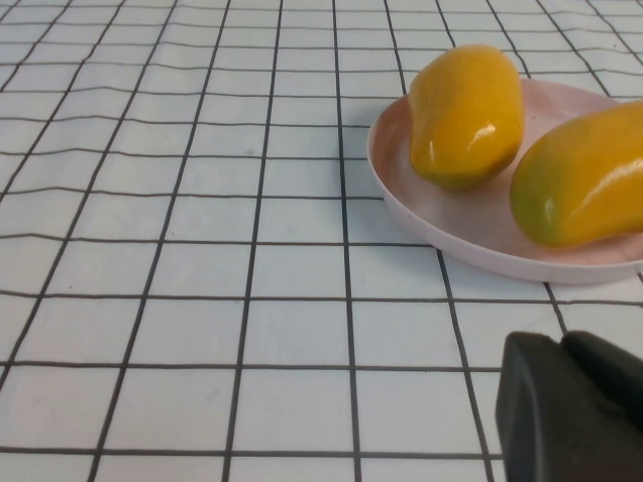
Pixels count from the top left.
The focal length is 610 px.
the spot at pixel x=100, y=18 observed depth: 52.7 cm
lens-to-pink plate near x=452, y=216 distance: 32.4 cm
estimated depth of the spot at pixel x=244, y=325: 27.0 cm
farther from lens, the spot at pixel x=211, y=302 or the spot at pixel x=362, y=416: The spot at pixel x=211, y=302
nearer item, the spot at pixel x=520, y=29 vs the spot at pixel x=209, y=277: The spot at pixel x=209, y=277
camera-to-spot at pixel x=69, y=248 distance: 30.7 cm
